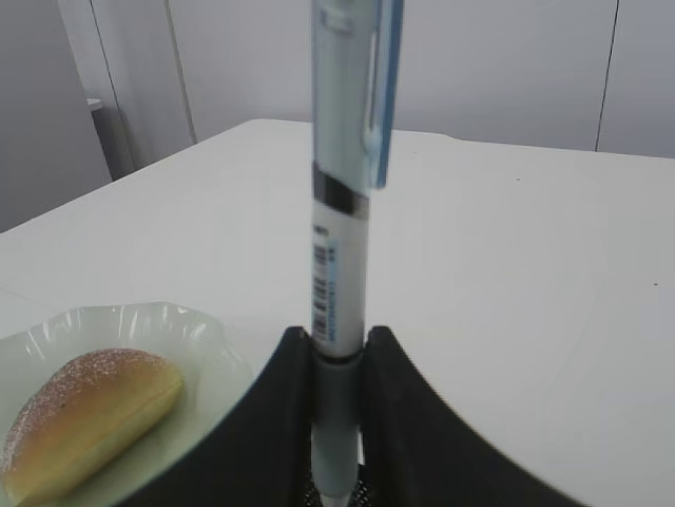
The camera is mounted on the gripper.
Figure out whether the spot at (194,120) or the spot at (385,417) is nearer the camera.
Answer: the spot at (385,417)
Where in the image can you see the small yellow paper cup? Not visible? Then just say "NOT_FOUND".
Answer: NOT_FOUND
